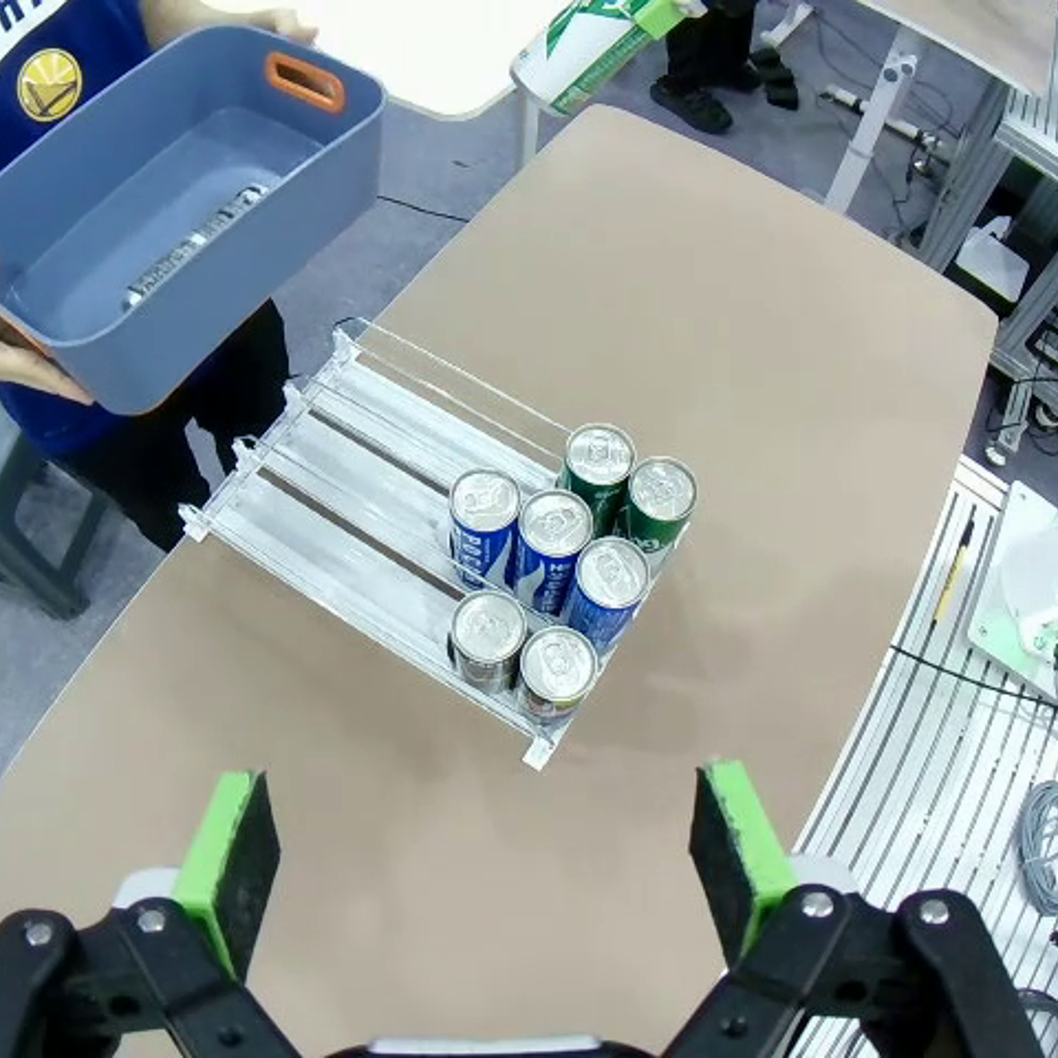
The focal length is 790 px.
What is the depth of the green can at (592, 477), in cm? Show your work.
True size ≈ 4.6 cm
Endpoints: (564, 470), (625, 487)
Size in pixels = √((625 − 564)² + (487 − 470)²) = 63 px
Depth = focal length × true size ÷ size in pixels = 790 × 4.6 ÷ 63 = 57.7 cm
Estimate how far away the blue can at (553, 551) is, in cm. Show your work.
True size ≈ 4.4 cm
Endpoints: (516, 545), (577, 556)
Size in pixels = √((577 − 516)² + (556 − 545)²) = 62 px
Depth = focal length × true size ÷ size in pixels = 790 × 4.4 ÷ 62 = 56.1 cm
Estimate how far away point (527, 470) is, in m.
0.715
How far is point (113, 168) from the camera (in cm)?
52.7
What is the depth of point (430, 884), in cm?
58.4
